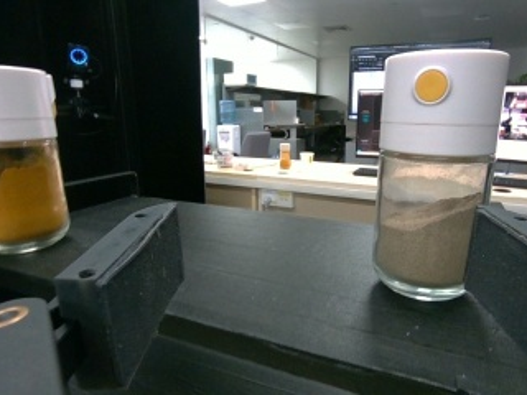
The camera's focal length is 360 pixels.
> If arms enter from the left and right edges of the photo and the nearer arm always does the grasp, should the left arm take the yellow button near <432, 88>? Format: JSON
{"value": "no"}
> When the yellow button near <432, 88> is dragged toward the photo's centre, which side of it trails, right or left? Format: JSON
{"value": "right"}
